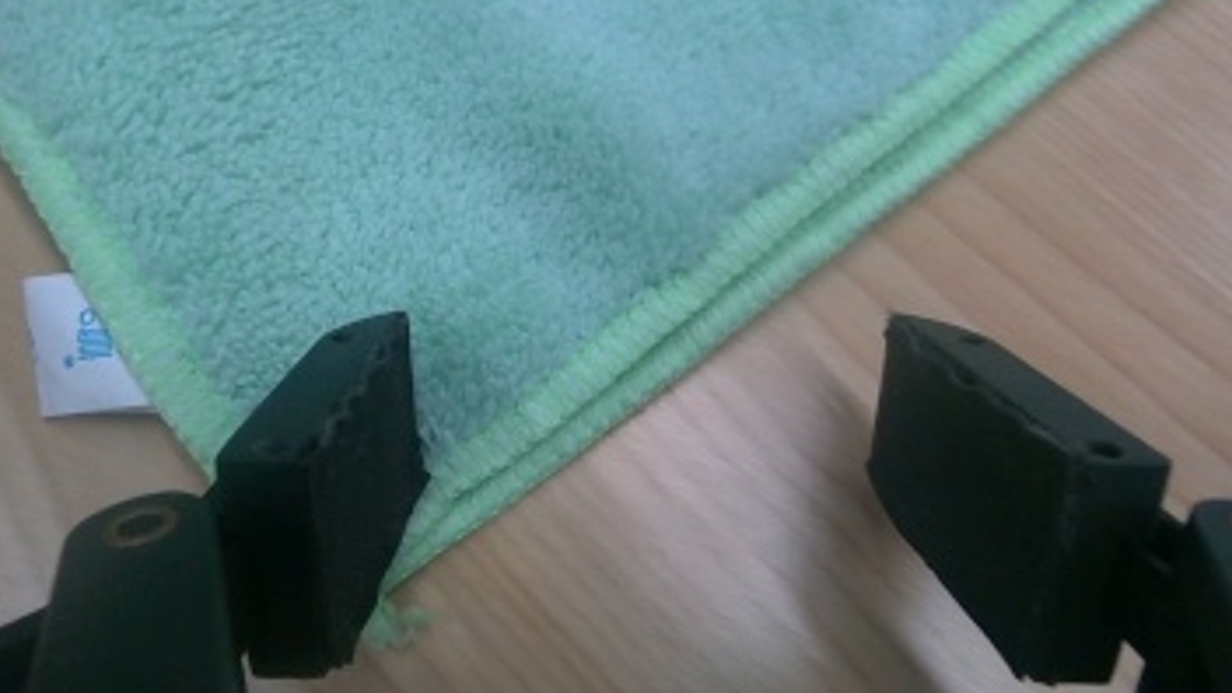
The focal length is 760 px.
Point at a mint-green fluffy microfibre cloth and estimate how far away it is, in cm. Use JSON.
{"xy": [533, 120], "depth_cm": 11.1}
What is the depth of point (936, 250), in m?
0.122
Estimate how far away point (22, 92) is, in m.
0.117
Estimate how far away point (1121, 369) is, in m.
0.114
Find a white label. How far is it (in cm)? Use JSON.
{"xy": [82, 379], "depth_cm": 11.2}
